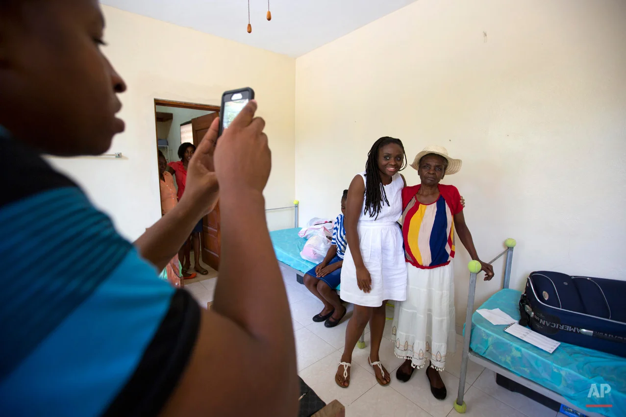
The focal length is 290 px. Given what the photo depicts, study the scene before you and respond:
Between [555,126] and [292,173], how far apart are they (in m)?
2.98

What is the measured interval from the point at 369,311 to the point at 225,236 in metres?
1.81

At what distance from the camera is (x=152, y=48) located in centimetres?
298

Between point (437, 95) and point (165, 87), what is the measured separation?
9.01ft

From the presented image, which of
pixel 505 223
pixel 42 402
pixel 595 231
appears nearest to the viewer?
pixel 42 402

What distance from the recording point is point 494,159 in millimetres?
2227

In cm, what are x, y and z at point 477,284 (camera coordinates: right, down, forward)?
(138, 64, 243)

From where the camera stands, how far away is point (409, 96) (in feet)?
8.91

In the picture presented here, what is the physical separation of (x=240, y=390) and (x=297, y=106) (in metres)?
4.15

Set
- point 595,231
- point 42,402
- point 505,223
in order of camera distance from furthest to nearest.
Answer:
1. point 505,223
2. point 595,231
3. point 42,402

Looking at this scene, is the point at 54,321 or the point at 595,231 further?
the point at 595,231

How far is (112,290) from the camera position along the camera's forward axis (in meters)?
0.23

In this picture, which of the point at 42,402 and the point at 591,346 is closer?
the point at 42,402

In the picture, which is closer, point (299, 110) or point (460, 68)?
point (460, 68)

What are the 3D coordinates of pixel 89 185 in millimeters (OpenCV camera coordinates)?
(-2170, -224, 2811)

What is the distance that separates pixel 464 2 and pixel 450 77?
0.54 m

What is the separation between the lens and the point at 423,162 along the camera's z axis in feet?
6.21

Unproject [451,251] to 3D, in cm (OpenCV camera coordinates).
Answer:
(89, 28, 186)

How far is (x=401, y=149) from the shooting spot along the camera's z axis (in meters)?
1.87

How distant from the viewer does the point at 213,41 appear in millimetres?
3354

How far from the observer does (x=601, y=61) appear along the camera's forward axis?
177cm

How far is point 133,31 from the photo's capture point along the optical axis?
2.87 metres

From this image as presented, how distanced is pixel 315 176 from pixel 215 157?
11.5ft
